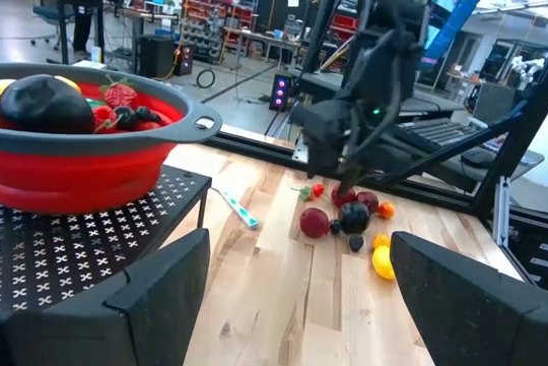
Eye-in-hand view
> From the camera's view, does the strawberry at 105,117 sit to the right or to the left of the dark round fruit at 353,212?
left
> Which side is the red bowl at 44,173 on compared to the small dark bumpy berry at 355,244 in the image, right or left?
left
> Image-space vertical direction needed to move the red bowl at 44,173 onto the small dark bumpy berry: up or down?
down
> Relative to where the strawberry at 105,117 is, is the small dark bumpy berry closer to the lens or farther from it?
farther
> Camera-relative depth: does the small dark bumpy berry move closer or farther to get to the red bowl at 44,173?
closer
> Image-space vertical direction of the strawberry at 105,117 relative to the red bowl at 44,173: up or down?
up
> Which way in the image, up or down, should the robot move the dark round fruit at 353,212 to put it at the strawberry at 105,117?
up
